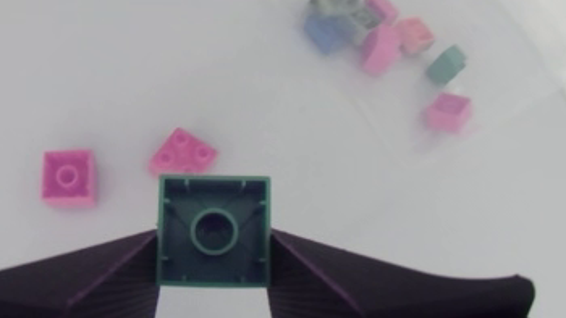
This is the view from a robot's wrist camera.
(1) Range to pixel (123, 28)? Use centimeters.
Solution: 26.6 centimeters
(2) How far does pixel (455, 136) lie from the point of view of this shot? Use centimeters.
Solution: 31.8 centimeters
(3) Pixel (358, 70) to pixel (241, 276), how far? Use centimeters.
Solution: 25.5 centimeters
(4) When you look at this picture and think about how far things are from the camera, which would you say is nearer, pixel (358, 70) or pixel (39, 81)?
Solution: pixel (39, 81)
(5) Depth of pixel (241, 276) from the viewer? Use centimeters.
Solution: 9.7 centimeters
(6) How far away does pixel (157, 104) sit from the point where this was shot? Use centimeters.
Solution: 24.7 centimeters
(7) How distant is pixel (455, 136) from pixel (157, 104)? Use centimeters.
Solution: 26.1 centimeters
